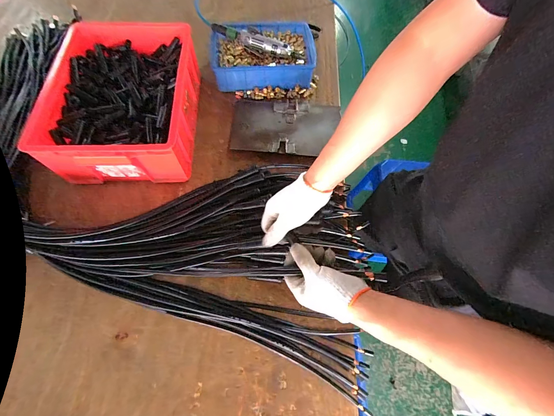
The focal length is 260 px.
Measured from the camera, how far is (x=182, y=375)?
0.489m

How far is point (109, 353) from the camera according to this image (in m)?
0.499

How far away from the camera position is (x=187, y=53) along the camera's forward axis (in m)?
0.723

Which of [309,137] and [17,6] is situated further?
[17,6]

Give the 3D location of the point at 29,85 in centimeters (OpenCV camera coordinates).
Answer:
(-69.9, -34.6, 74.8)

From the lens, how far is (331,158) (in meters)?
0.405

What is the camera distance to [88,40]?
0.685 m

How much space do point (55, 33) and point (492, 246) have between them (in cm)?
125.5

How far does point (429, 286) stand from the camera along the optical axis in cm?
44.6

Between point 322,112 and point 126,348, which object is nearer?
point 126,348

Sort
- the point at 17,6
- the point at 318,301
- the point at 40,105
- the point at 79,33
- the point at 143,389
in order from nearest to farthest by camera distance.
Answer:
the point at 318,301
the point at 143,389
the point at 40,105
the point at 79,33
the point at 17,6

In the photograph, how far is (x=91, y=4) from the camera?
3.125ft

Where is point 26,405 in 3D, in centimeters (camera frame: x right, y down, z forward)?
(-43.0, 34.0, 45.4)

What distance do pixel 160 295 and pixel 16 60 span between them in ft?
2.835

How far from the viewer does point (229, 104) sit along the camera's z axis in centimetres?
78.6

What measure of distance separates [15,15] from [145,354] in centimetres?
122.6

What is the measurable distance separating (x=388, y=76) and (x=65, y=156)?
61.3cm

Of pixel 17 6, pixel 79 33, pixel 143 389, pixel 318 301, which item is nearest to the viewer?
pixel 318 301

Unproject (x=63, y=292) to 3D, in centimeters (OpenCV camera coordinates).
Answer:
(-43.9, 17.3, 54.3)

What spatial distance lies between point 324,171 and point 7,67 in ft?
3.269

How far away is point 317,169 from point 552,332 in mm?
347

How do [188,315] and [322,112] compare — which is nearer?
[188,315]

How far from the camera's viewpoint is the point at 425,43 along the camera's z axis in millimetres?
328
